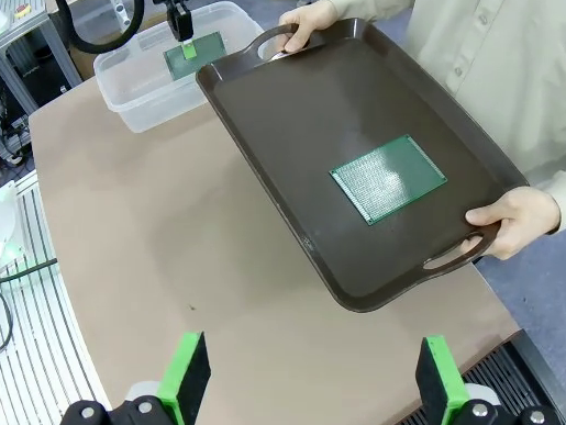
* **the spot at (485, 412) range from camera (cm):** 8.4
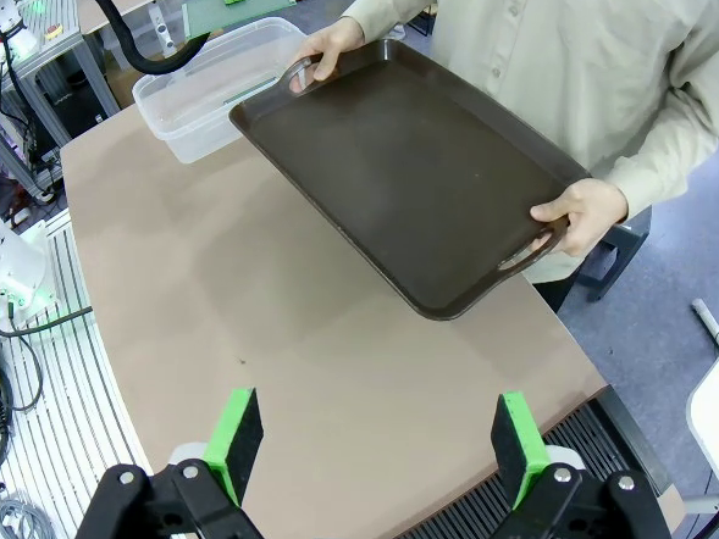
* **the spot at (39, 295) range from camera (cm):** 74.2
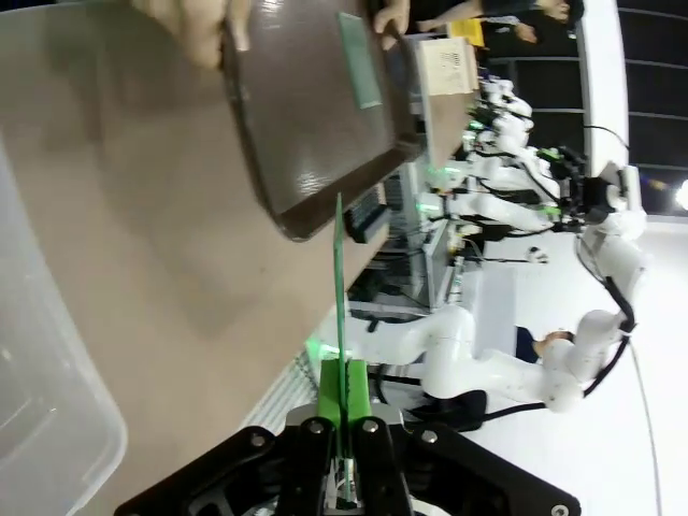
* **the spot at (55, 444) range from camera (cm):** 27.5
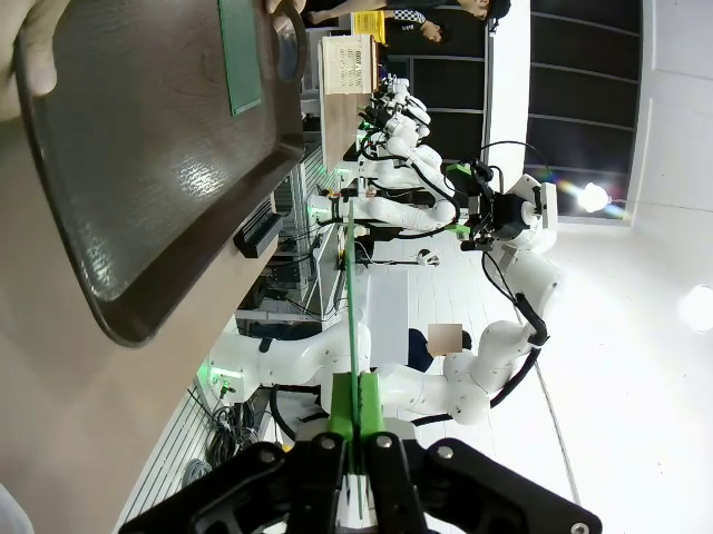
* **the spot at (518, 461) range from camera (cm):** 256.3
